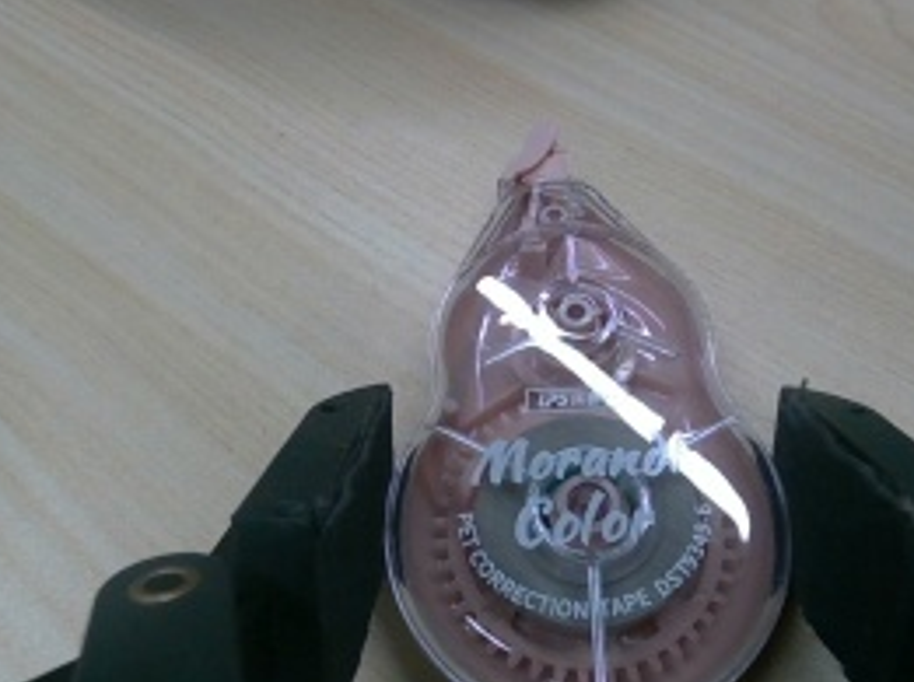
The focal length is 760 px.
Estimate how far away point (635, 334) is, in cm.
9.2
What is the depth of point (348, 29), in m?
0.160
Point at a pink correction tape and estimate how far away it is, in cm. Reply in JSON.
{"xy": [586, 526], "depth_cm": 7.9}
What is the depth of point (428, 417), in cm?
9.0
